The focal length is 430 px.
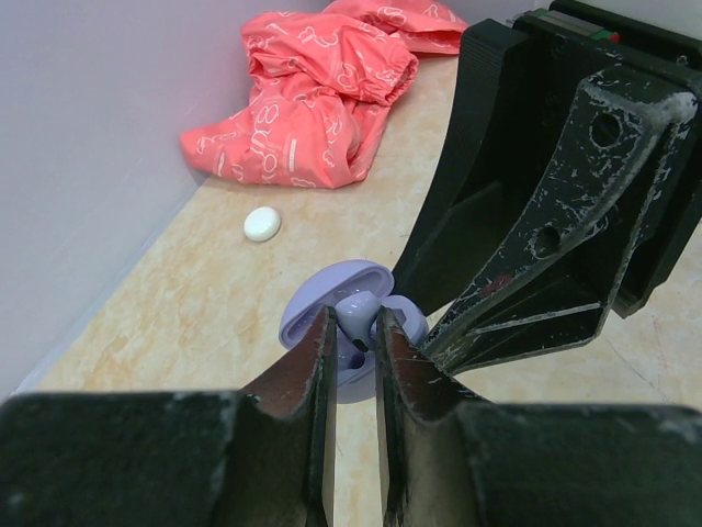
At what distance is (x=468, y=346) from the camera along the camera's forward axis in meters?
0.155

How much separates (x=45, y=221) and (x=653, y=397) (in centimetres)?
65.6

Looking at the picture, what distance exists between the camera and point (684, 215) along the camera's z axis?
0.122 metres

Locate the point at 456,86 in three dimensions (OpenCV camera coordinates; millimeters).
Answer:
(33, -58, 140)

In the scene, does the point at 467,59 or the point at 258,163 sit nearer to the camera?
the point at 467,59

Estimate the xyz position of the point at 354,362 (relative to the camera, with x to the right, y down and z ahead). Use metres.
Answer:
(-0.001, 0.034, 0.150)

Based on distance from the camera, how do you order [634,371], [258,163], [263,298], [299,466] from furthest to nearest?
1. [258,163]
2. [263,298]
3. [634,371]
4. [299,466]

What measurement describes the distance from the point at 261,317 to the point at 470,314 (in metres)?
0.375

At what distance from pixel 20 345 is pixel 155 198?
256 mm

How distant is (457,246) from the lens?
0.532ft

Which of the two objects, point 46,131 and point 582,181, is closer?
point 582,181

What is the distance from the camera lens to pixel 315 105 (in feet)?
1.785

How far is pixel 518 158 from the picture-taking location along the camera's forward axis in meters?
0.146

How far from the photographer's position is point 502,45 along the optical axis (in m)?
0.118

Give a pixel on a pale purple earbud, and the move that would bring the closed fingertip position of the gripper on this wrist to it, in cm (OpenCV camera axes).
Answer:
(359,311), offset (0.0, -0.4, -1.1)

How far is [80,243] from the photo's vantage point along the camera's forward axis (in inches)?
22.18

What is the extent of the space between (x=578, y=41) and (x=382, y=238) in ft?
1.232

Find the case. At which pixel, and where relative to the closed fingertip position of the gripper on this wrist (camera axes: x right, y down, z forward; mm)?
(313,306), offset (-16, -4, -1)

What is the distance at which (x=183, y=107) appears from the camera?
0.622m
